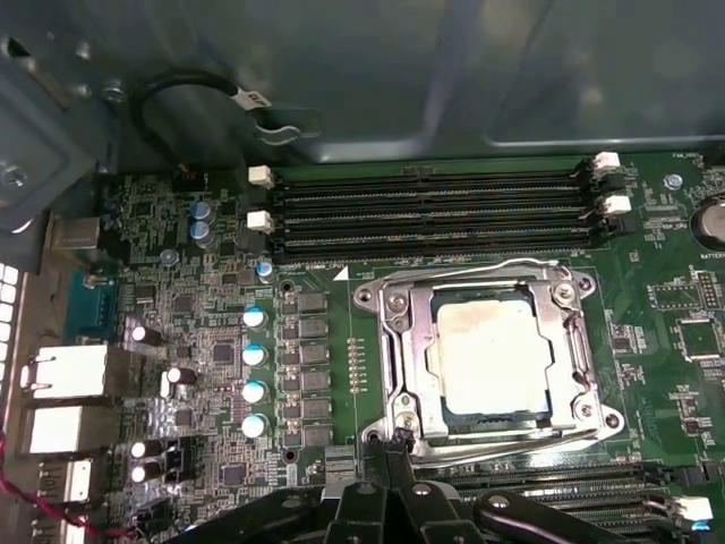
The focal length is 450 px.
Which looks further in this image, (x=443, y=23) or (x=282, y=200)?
(x=282, y=200)

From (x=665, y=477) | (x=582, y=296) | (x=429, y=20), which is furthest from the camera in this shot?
(x=582, y=296)

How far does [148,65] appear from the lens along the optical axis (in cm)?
14.5

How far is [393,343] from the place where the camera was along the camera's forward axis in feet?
0.591

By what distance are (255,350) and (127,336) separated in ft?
0.182

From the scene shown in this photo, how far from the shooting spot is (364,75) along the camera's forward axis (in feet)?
0.522

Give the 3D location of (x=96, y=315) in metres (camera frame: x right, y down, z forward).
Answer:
(-0.105, 0.015, 0.176)

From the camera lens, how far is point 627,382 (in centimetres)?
18.2

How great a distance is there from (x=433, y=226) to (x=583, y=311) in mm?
73

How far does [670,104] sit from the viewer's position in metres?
0.182

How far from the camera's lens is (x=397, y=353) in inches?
7.04

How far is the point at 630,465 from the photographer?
0.172 meters

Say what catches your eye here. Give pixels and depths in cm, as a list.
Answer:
- cpu (493,354): 17.6 cm
- green motherboard (203,340): 18.3 cm

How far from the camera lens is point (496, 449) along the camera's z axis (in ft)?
0.563

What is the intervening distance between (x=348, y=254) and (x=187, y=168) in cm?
7.7

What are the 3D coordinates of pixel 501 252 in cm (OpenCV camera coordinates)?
(6.1, -1.1, 19.4)

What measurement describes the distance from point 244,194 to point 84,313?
8.1cm

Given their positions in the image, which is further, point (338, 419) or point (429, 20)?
point (338, 419)
